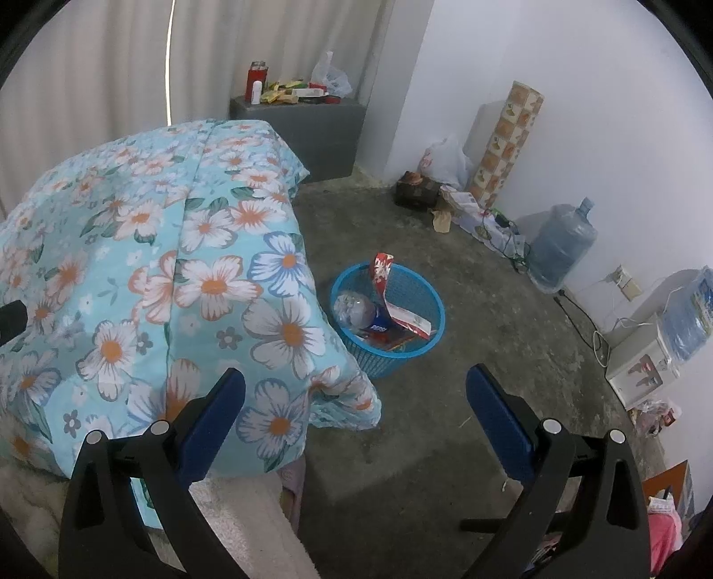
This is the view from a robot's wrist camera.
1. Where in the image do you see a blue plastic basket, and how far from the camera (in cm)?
x=419, y=285, 65 centimetres
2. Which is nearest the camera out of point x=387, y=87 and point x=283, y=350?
point x=283, y=350
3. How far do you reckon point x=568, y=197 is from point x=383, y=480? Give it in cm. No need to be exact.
roughly 144 centimetres
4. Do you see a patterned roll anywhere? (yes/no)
yes
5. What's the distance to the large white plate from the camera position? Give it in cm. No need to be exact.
I don't see a large white plate.
